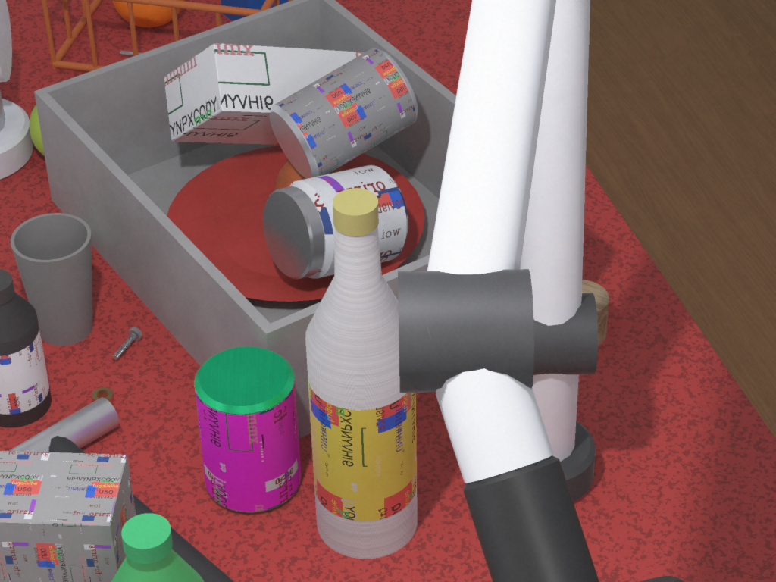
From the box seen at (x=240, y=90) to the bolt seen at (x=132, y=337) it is 23 cm.
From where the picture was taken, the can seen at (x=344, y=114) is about 162 cm away.
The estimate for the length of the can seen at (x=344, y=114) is 12 cm.
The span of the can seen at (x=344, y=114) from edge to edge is 7 cm.
